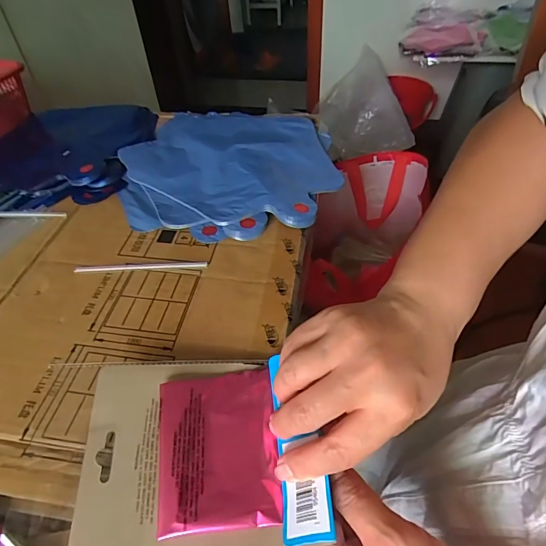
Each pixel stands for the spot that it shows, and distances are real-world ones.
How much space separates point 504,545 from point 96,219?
0.428m

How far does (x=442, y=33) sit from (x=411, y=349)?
73.06 inches

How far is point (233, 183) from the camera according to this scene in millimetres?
432

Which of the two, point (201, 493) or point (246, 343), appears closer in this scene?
point (201, 493)

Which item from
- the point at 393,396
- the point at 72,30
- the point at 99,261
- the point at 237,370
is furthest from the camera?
the point at 72,30

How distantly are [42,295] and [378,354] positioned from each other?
0.957 feet

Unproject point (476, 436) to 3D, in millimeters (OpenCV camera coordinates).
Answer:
(138, 111, 267)

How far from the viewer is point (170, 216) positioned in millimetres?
406

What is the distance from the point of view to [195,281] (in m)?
0.349

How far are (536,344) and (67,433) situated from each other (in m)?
0.306

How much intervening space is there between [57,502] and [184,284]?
17.7 cm

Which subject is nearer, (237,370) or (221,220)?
(237,370)

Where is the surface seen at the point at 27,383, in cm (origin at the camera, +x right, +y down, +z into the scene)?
(-17.7, 8.0, 28.3)

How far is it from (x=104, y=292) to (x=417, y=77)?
7.321ft

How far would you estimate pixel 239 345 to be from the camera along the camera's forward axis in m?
0.304

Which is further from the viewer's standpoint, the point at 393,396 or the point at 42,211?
the point at 42,211

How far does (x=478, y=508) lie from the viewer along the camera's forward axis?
0.248 meters

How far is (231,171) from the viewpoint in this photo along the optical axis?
0.451 m

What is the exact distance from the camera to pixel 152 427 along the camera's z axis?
0.795ft

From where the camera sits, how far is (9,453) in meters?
0.250

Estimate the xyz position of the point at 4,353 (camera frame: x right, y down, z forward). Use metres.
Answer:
(-0.206, 0.062, 0.302)

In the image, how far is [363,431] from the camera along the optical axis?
7.95 inches

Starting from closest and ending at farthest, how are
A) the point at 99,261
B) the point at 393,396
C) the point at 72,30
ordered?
1. the point at 393,396
2. the point at 99,261
3. the point at 72,30
